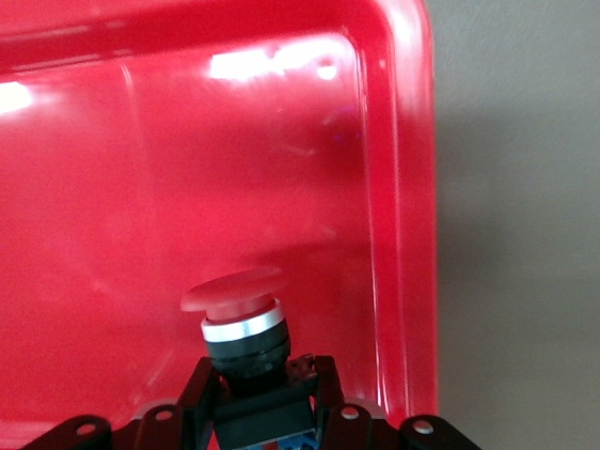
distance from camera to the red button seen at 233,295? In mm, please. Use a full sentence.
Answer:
The distance between the lens and the red button seen at 233,295 is 140 mm.
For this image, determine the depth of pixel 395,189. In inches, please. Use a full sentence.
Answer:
The depth of pixel 395,189 is 6.6 in.
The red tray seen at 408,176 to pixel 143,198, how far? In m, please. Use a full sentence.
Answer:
Pixel 143,198 lies at a distance from the red tray seen at 408,176 of about 0.121 m.
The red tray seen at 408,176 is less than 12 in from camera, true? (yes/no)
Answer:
Yes
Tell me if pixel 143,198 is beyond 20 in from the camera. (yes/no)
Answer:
No
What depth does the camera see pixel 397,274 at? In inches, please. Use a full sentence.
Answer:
Seen from the camera, pixel 397,274 lies at a depth of 7.0 in.
